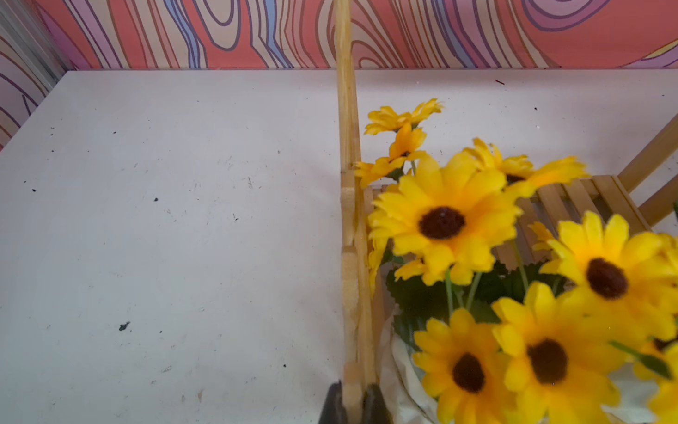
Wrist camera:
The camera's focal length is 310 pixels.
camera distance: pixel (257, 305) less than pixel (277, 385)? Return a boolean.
False

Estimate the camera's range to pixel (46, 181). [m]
0.361 metres.

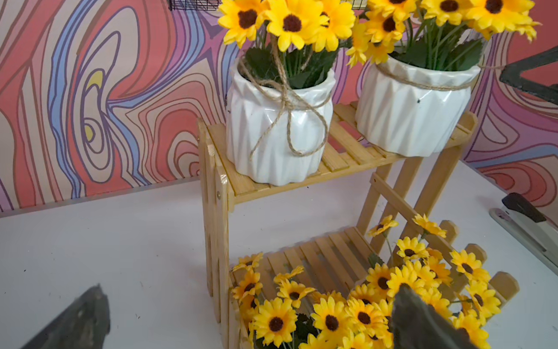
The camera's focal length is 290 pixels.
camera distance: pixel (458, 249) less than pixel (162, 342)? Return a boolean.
False

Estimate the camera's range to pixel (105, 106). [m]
0.502 metres.

